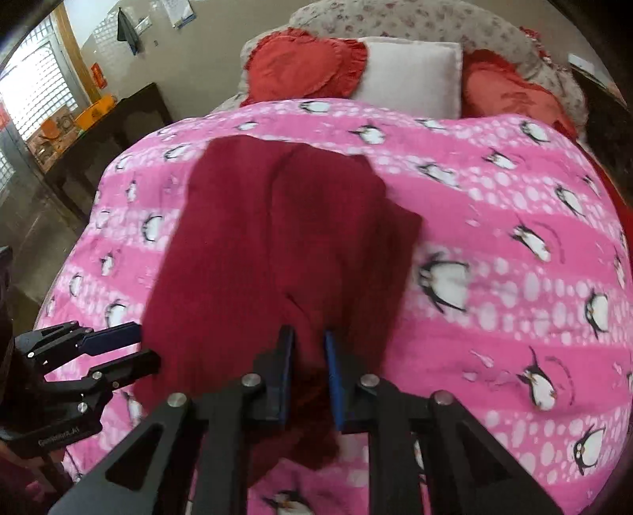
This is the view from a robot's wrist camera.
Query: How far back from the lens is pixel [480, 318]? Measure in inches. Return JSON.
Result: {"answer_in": 6.4}
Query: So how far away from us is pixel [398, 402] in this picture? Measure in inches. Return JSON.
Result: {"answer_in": 2.5}
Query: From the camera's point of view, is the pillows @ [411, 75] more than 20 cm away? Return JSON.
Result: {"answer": true}
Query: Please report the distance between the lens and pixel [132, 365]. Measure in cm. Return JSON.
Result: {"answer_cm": 12.1}
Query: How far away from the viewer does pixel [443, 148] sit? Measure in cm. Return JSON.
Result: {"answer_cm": 25.0}
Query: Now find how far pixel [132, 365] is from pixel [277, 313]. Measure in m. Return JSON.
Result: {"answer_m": 0.106}
